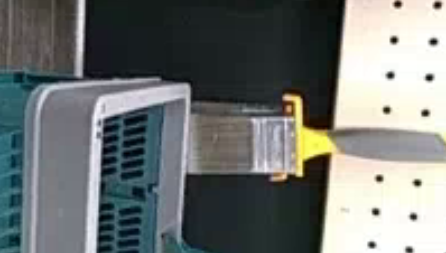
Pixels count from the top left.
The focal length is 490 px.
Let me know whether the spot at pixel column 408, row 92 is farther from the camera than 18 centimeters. yes
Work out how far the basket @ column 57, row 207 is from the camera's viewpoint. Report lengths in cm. 19 centimeters
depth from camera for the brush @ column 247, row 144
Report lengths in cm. 41 centimeters
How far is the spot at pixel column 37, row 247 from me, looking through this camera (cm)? 19 centimeters
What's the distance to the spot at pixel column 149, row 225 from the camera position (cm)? 40 centimeters
